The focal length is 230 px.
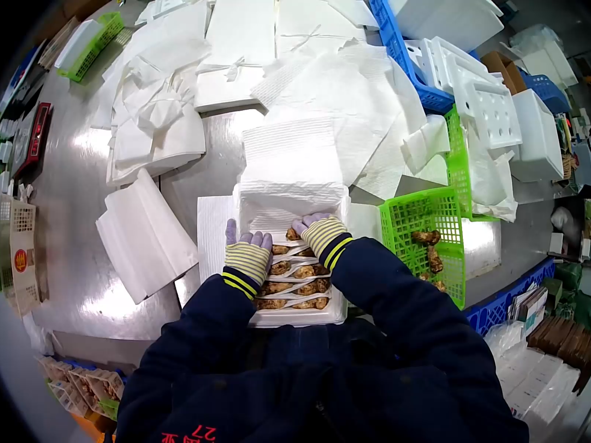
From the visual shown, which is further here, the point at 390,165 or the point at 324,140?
the point at 390,165

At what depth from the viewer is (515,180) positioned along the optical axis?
602 mm

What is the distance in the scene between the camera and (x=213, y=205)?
51.3cm

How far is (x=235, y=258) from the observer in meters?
0.403

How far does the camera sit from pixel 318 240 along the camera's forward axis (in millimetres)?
410

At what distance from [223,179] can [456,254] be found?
62.4 centimetres

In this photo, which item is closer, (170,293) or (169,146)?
(169,146)

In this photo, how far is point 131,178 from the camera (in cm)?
49.0

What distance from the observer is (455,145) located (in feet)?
1.642

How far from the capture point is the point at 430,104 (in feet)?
1.758

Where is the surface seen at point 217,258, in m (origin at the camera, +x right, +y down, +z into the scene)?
(-0.186, 0.085, 0.513)

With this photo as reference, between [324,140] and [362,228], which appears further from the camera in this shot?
[362,228]

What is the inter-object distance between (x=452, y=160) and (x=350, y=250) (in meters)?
0.453

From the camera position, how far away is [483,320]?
1213 millimetres

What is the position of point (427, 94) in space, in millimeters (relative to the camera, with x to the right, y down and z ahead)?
(364, -375, 491)

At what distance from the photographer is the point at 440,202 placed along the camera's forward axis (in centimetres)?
53.1

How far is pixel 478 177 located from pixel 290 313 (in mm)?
575

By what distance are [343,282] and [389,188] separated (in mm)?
314

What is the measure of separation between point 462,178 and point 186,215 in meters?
0.724

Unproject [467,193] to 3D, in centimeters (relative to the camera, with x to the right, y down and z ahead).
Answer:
(45.6, -8.5, 47.5)

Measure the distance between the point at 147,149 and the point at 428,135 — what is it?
0.701m
